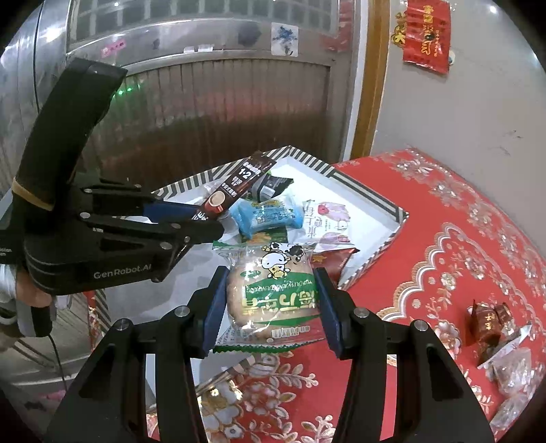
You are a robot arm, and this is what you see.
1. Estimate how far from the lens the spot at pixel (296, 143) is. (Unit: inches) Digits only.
22.3
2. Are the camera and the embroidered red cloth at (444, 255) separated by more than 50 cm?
no
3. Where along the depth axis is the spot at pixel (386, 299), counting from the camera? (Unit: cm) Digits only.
17.5
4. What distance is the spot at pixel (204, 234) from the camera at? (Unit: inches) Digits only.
6.0
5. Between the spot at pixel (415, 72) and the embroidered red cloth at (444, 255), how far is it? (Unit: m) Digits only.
0.591
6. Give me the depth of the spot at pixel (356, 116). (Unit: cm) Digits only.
58.9
